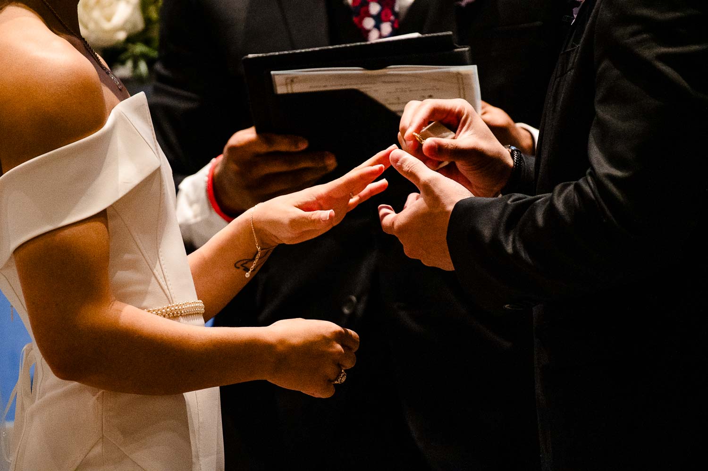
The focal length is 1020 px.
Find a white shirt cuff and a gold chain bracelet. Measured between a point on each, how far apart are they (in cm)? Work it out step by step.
White shirt cuff: at (197, 210), depth: about 126.0 cm
Gold chain bracelet: at (256, 243), depth: about 99.9 cm
Gap across the image: about 10.6 cm
Depth gap = 126.0 - 99.9 = 26.1 cm
Total distance = sqrt(gap across the image^2 + depth gap^2) = sqrt(10.6^2 + 26.1^2) = 28.2 cm
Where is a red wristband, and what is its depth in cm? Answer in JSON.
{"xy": [212, 191], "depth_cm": 123.8}
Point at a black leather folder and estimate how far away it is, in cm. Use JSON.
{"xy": [345, 106], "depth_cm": 102.8}
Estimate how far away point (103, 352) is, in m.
0.789
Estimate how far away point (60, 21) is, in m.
0.826
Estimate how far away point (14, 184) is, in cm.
76.6
